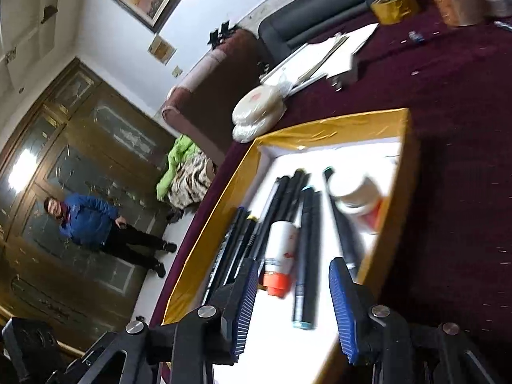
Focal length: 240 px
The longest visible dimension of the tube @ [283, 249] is 0.068 meters.
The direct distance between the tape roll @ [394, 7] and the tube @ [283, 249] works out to 0.507 meters.
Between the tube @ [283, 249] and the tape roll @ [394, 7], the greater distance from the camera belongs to the tape roll.
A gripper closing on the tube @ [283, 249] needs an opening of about 0.028 meters.
